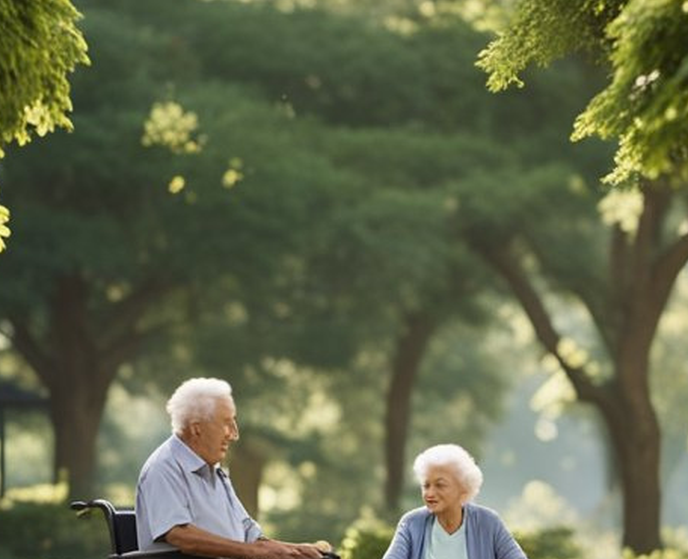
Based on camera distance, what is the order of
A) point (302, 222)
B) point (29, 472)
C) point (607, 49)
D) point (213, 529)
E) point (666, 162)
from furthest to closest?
point (29, 472), point (302, 222), point (607, 49), point (213, 529), point (666, 162)

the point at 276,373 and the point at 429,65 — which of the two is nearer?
the point at 429,65

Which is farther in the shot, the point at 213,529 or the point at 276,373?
the point at 276,373

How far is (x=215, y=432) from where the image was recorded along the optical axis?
8952mm

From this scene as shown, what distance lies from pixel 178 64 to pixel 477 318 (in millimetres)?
6998

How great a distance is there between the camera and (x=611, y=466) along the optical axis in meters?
50.8

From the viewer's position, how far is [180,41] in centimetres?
3207

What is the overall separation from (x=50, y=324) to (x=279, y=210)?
5504mm

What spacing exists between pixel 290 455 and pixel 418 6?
33.8ft

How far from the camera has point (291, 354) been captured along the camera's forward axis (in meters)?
34.8

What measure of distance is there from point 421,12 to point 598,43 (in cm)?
2265

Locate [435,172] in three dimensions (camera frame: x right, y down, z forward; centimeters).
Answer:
(129, -150, 3079)

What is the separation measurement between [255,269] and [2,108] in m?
20.7

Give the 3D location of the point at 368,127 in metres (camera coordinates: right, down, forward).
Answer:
(0.37, -2.23, 32.10)

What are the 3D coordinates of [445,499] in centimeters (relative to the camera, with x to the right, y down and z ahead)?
(45, 98, 967)

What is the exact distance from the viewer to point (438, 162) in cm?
3058

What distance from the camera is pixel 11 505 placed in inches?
1123

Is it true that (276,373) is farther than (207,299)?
Yes

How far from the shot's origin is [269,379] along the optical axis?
126 ft

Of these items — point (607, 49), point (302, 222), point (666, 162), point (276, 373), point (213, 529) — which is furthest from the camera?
point (276, 373)

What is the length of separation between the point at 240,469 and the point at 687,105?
14.7 m

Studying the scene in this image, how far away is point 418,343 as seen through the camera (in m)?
36.0

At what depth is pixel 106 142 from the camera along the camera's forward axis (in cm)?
2943
